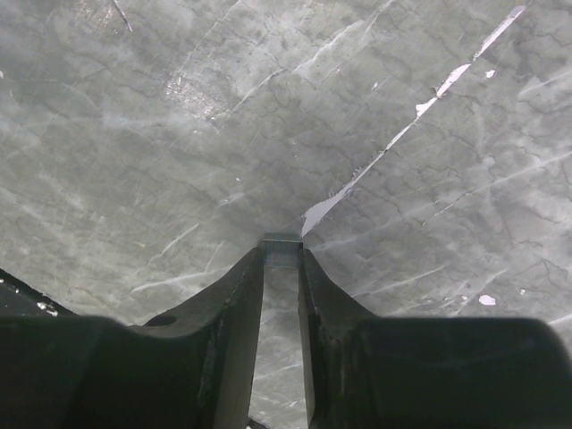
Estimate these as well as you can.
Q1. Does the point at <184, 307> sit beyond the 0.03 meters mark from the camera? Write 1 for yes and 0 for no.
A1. 1

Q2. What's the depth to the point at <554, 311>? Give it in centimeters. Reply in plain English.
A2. The depth of the point at <554, 311> is 15.8 centimeters.

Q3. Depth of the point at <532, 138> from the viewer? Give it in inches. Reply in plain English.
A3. From the viewpoint of this photo, the point at <532, 138> is 5.0 inches away.

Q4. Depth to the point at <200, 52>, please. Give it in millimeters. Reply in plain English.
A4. The z-distance from the camera to the point at <200, 52> is 120 millimeters.

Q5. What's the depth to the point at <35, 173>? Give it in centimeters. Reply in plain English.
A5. The point at <35, 173> sits 14.0 centimeters from the camera.

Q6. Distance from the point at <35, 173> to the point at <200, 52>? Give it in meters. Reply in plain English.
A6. The point at <200, 52> and the point at <35, 173> are 0.084 meters apart.

